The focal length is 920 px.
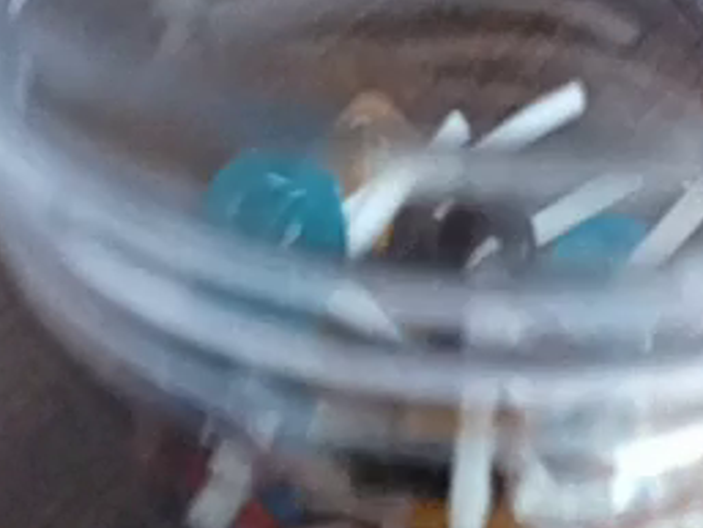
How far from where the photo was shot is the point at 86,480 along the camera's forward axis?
5.84 inches

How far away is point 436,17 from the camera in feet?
0.73

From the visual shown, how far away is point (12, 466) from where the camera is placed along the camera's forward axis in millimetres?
150

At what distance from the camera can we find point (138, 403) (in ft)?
0.52

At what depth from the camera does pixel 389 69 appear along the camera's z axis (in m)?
0.21

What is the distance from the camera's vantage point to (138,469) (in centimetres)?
15.0

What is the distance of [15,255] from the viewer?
17.8cm
